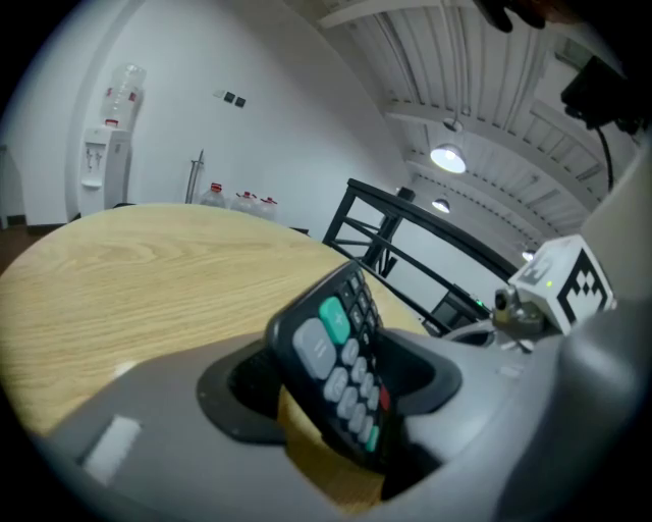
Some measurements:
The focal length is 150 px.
* **distance to the spot at [421, 317] minus distance to the spot at [197, 184]:** 417 centimetres
* **distance to the spot at [373, 132] minus distance to the spot at [242, 207]:** 74 centimetres
* **distance to the spot at [342, 127] minus distance to the spot at [182, 221]:** 162 centimetres
